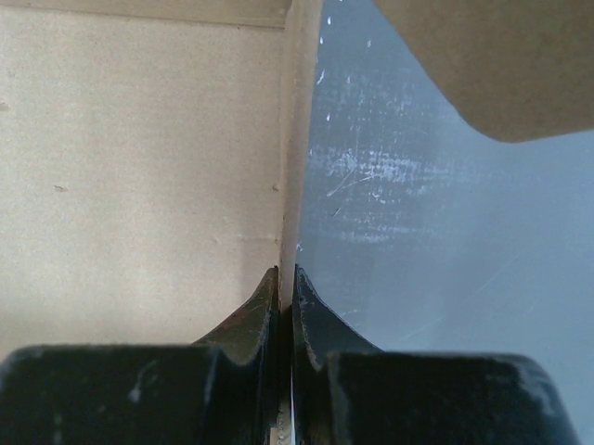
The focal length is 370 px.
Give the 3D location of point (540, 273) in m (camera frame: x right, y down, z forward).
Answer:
(0.118, 0.023, 0.174)

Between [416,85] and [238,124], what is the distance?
0.072 metres

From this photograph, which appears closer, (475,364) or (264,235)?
(475,364)

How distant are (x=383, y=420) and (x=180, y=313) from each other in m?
0.157

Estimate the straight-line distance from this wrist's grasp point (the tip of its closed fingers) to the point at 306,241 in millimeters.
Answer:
21

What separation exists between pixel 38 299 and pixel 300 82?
153 millimetres

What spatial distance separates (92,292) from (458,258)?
170 millimetres

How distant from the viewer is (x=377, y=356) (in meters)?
0.033

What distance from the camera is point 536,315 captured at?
18.2 centimetres

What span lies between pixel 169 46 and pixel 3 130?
0.244 ft

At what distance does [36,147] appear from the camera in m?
0.144

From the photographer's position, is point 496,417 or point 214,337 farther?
point 214,337

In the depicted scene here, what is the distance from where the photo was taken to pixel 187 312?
17.1cm

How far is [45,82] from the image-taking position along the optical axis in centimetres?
13.6

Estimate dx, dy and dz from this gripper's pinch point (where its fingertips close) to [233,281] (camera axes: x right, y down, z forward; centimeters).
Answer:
(-2.5, 0.5, 1.8)

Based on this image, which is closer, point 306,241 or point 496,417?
point 496,417

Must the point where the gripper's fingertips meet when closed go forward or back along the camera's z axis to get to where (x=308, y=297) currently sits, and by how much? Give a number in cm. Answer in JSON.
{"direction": "back", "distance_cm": 3.9}

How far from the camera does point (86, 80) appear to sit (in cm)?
13.7

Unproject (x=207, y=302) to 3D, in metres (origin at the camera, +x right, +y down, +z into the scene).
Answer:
(-0.042, 0.036, 0.170)

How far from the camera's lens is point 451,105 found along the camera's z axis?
0.147 meters

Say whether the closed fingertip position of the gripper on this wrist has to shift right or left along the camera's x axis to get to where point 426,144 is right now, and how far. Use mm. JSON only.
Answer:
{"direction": "right", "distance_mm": 58}

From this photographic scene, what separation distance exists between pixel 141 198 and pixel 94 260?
38 mm

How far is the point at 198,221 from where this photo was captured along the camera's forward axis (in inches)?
6.16

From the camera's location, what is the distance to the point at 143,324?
17.2 cm

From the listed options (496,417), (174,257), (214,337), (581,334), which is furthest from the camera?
(581,334)

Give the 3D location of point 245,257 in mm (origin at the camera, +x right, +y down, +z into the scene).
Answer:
(-23, 14, 163)

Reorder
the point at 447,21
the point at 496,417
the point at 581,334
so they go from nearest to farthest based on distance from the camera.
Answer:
1. the point at 496,417
2. the point at 447,21
3. the point at 581,334
